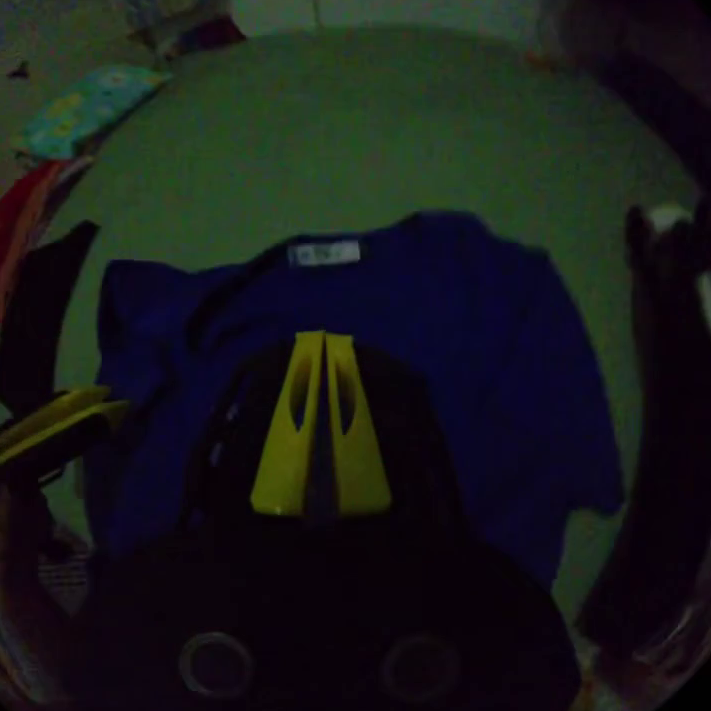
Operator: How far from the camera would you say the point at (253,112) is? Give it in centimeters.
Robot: 44.9 centimeters
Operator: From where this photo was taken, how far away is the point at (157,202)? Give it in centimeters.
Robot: 38.8 centimeters
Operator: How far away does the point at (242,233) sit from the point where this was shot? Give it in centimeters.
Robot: 33.8 centimeters
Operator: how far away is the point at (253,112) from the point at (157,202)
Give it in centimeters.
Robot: 29.8 centimeters
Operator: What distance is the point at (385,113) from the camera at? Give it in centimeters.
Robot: 39.5 centimeters
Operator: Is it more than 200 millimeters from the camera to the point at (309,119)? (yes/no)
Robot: yes
